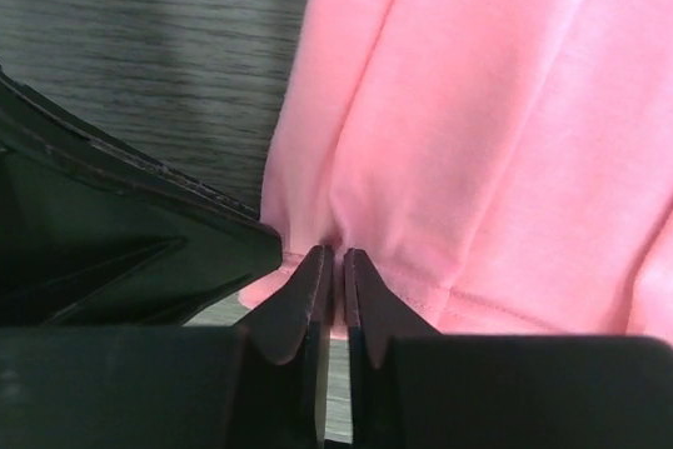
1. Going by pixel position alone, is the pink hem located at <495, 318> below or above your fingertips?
below
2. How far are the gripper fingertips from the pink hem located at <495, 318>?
52 mm
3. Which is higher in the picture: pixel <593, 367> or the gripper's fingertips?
the gripper's fingertips
